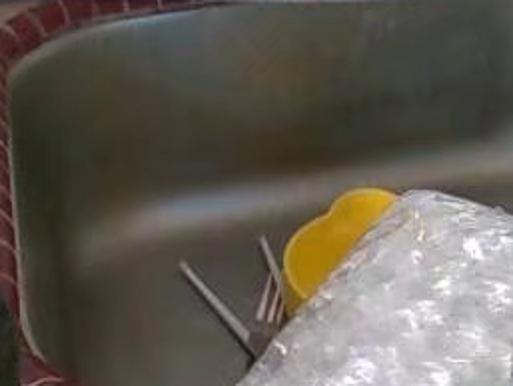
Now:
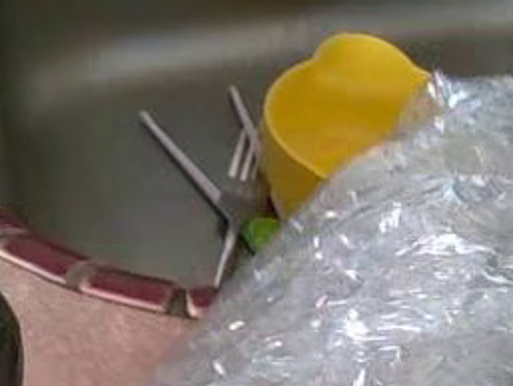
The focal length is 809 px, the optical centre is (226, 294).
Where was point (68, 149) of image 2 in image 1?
[116, 297]
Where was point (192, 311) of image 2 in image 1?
out of view
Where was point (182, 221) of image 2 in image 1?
[216, 359]
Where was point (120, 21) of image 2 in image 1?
[162, 185]
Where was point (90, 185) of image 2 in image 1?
[135, 328]
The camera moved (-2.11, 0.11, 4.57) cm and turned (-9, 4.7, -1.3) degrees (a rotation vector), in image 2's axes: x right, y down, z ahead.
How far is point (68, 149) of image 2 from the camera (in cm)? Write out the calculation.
Same point in image 1: (116, 297)
Lens distortion: small
With the camera's turn undone = (116, 297) rotated by (9, -4.7, 1.3) degrees = (47, 165)
Parallax in x = 47 - 68 = -21 px
Pixels from centre = 47 - 226 = -179 px
Depth = (focal length * move right - pixels from centre * move ahead) / parallax = (809 * (-2.11) - (-179) * 4.57) / (-21) = (-1706.99 - (-818.03)) / (-21) = -888.96 / (-21) = 42.3 cm
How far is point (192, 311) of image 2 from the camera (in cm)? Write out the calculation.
Same point in image 1: out of view, so can't triangulate
Depth by eye ~ 15.8 cm
